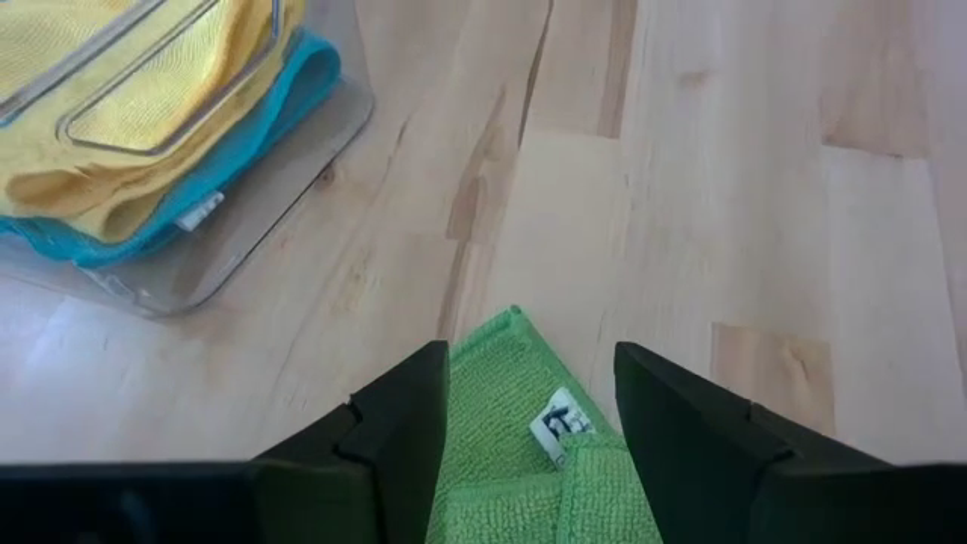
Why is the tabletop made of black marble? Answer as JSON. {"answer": "It isn't black marble; it has a light wood surface."}
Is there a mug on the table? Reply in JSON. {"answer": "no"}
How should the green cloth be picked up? Pinch a fold gently, then lift
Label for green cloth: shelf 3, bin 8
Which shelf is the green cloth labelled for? Shelf 3
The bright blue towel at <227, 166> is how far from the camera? 20.8 cm.
